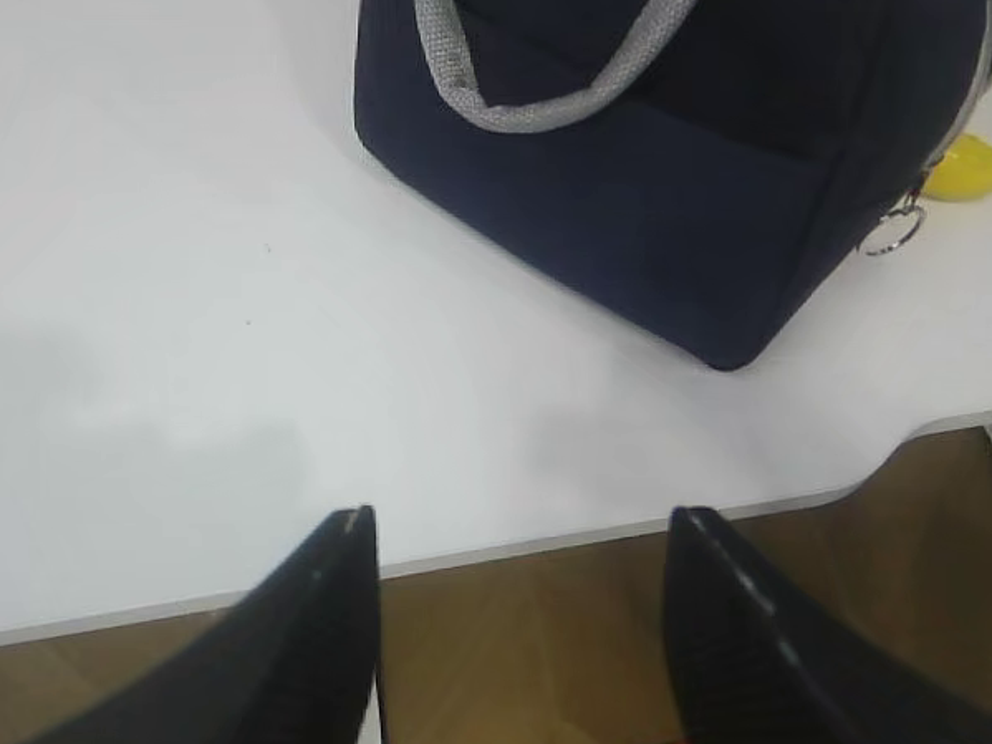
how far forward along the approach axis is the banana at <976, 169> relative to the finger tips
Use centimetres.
31.4 centimetres.
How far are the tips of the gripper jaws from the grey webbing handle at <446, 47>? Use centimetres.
22.3 centimetres.
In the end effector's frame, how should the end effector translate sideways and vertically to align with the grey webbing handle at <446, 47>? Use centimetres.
2.5 centimetres to the left; 6.9 centimetres up.
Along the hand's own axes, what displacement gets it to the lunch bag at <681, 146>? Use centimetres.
5.8 centimetres to the right; 3.7 centimetres up; 19.3 centimetres forward.
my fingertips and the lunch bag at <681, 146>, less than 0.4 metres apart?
Yes.
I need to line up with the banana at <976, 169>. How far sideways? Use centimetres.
22.9 centimetres to the right.
